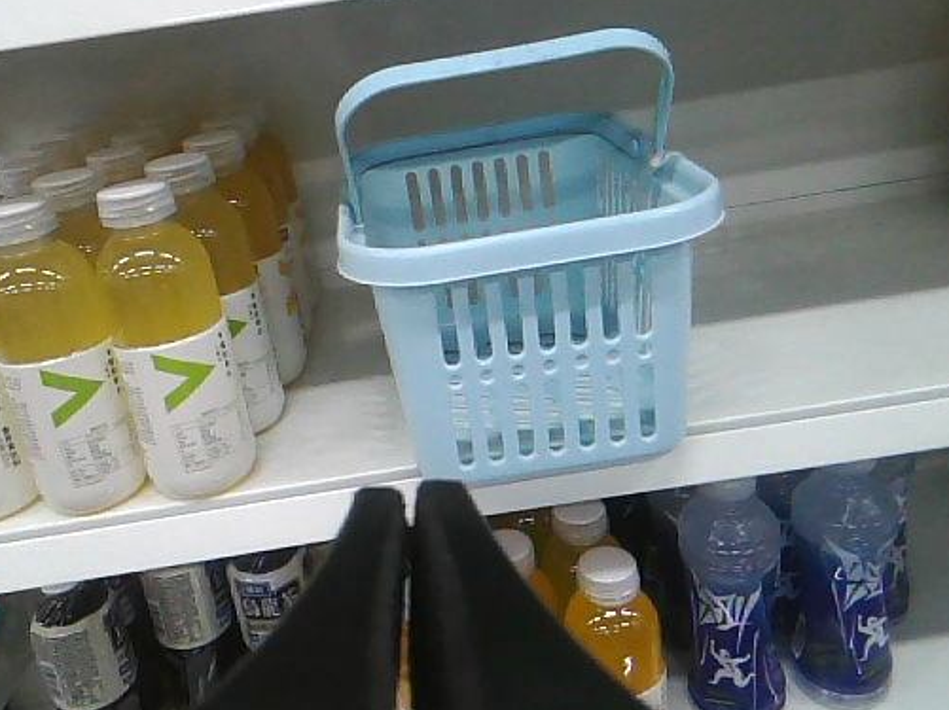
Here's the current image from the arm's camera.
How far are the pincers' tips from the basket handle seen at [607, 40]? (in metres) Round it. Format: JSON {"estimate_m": 0.38}
